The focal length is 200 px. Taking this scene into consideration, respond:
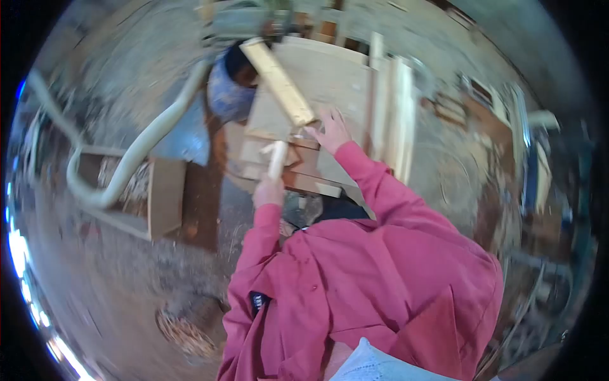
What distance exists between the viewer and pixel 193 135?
135.2 cm

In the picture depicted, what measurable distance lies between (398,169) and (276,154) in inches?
16.30

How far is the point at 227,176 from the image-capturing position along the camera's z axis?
149.2cm

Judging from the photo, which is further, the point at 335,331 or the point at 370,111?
the point at 370,111

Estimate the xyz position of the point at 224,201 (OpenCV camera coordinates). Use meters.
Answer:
(-0.647, 0.079, 1.469)

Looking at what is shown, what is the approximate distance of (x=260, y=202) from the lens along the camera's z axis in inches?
23.21

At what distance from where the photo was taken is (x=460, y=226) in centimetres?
152.2

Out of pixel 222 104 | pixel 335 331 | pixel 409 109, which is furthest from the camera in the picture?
pixel 222 104

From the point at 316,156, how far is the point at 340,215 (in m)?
0.22

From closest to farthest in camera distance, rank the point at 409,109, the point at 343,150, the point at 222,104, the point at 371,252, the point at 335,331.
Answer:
the point at 335,331
the point at 371,252
the point at 343,150
the point at 409,109
the point at 222,104

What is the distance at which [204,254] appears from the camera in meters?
1.49

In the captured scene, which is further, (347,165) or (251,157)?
(251,157)

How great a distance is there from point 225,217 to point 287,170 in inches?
39.98

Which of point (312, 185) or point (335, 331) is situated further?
point (312, 185)

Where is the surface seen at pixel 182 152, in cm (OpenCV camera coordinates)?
(-97.6, -31.0, 131.3)

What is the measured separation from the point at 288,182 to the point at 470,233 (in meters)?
2.09

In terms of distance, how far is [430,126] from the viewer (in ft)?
4.93

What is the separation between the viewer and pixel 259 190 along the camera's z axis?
59.5cm

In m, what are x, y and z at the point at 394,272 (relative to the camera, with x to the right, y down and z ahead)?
(0.110, 0.099, 0.209)

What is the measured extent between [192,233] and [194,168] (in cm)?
54.3

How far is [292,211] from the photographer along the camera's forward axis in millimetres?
1495

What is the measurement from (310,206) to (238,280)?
1226mm

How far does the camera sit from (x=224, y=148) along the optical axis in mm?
1481
